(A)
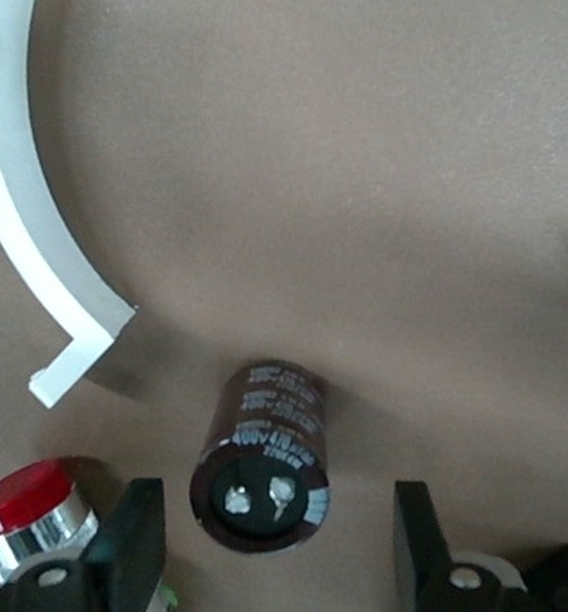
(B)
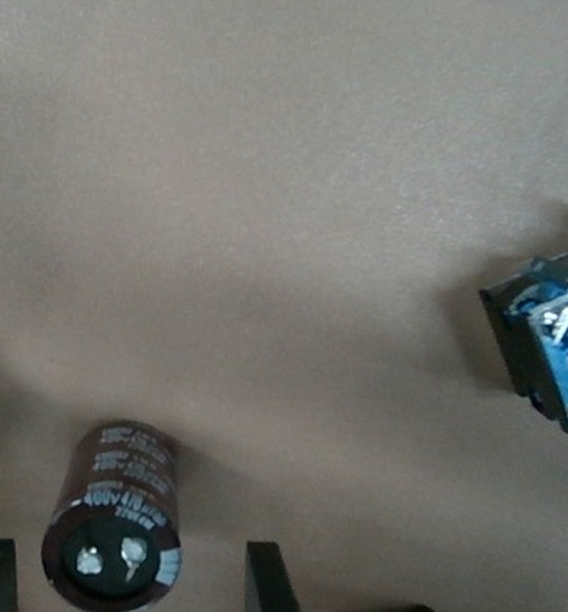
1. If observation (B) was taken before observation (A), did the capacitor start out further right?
no
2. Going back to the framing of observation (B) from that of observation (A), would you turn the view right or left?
right
